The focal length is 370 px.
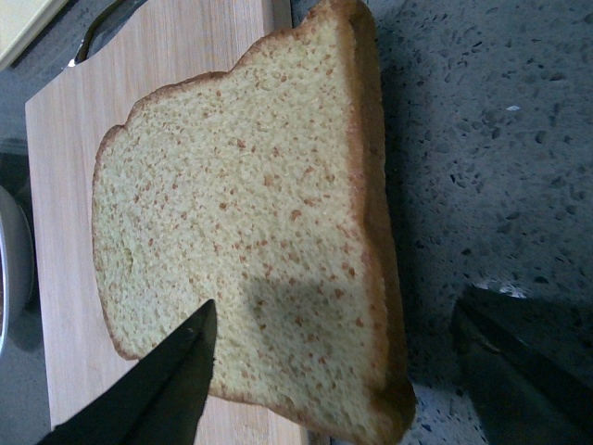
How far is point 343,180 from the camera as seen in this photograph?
0.09 m

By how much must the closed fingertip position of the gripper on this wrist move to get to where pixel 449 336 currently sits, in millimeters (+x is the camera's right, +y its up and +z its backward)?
(36, -9, -5)

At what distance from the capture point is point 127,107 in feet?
0.59

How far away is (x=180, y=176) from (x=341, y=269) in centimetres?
7.1

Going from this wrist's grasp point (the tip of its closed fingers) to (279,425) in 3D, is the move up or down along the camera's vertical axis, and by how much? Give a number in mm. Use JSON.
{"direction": "down", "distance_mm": 47}

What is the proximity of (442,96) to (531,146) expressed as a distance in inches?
1.08

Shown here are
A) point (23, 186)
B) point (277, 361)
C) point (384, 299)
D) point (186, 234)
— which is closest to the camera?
point (384, 299)

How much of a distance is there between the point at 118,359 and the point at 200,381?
0.14 m

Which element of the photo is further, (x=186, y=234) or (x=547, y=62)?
(x=186, y=234)

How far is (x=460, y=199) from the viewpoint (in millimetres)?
103

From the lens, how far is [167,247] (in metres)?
0.14

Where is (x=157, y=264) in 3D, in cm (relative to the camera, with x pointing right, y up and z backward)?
(-5.4, -1.5, -14.2)

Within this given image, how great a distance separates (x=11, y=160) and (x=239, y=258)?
0.34m

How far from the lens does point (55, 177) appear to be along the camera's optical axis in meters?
0.24

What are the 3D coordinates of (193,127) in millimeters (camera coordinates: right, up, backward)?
(-36, 34, -127)

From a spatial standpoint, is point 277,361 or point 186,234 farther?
point 186,234

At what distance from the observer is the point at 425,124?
108 mm

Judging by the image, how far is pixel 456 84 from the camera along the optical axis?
103 mm

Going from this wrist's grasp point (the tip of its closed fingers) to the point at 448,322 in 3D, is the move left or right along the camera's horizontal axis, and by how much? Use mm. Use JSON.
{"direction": "right", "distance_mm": 36}

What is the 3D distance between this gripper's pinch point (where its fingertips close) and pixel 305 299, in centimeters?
0.6

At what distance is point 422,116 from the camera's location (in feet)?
0.36

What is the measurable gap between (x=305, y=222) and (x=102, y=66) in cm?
16.5

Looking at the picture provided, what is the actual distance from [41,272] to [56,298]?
0.03 meters

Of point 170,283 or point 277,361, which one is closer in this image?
point 277,361

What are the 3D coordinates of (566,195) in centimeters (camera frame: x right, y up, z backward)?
(6.5, 0.8, -8.8)

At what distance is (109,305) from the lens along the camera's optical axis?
0.17 meters

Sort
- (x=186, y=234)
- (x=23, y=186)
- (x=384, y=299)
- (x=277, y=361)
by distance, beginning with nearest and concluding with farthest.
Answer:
(x=384, y=299)
(x=277, y=361)
(x=186, y=234)
(x=23, y=186)
